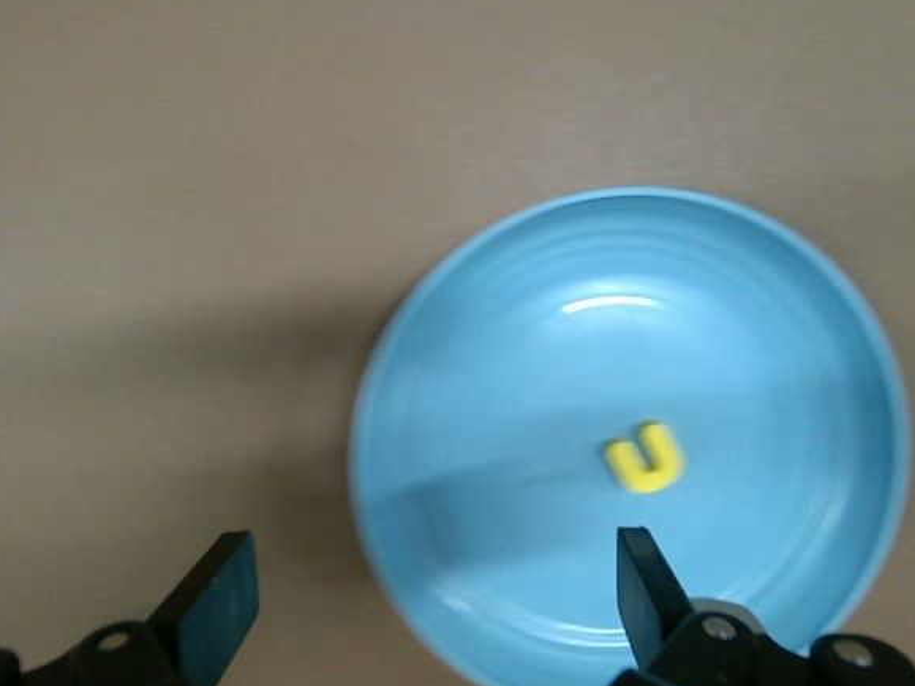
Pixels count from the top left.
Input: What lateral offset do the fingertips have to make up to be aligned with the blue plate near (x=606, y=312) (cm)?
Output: 6.0cm to the right, more or less.
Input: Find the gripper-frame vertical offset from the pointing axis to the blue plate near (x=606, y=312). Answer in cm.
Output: It's 5.2cm up.
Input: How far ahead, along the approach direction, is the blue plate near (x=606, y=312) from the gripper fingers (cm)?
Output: About 7.4cm, forward only.
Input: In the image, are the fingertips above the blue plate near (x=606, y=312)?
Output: No.
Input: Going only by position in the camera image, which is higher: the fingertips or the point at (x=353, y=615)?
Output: In the camera image, the fingertips appear higher than the point at (x=353, y=615).
